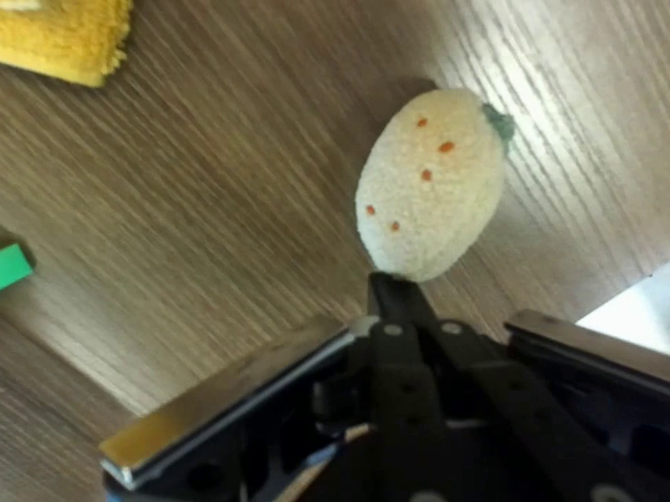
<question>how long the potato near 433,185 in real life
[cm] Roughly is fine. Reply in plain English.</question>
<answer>Probably 6 cm.</answer>
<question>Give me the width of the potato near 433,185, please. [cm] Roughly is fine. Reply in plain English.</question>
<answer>Looks like 4 cm.</answer>
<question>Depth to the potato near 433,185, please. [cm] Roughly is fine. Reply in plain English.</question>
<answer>Its depth is about 14 cm.</answer>
